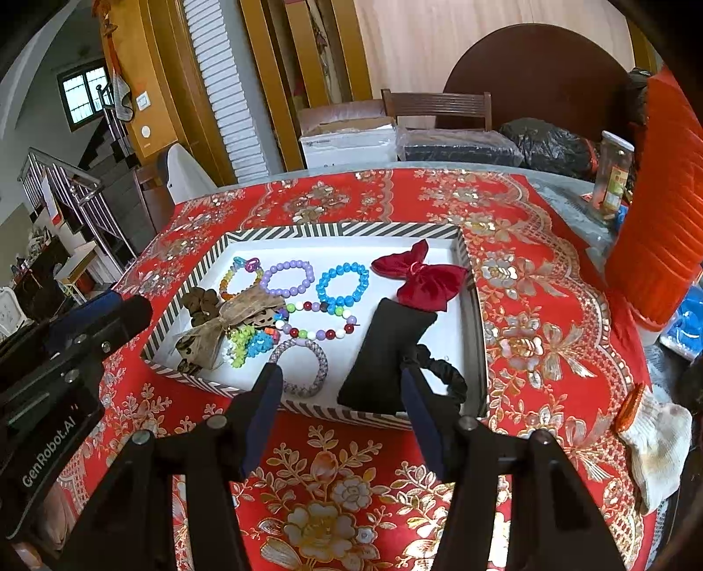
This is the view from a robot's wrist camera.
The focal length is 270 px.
Prompt: How far does the camera sit from the spot at (386, 244)? Roughly is fine. Don't use digits.
Response: Three hundred twenty-seven millimetres

Prompt: Between the spot at (465, 291) and the spot at (306, 464), which is nearer the lens?
Response: The spot at (306, 464)

Prompt: Is the camera closer to the spot at (243, 146) than to the spot at (395, 323)?
Response: No

Prompt: How far does the spot at (549, 319) lie from the point of view of this shot? Roughly is fine. Don't use digits.
Response: Two hundred seventeen millimetres

Prompt: what depth is the spot at (152, 248) at
Roughly is fine. Don't use digits.
Response: Five hundred ten millimetres

Prompt: Compute the norm of the vector from the spot at (395, 323) to the spot at (386, 244). Roughly is fine. Don't use digits.
Response: One hundred forty-three millimetres

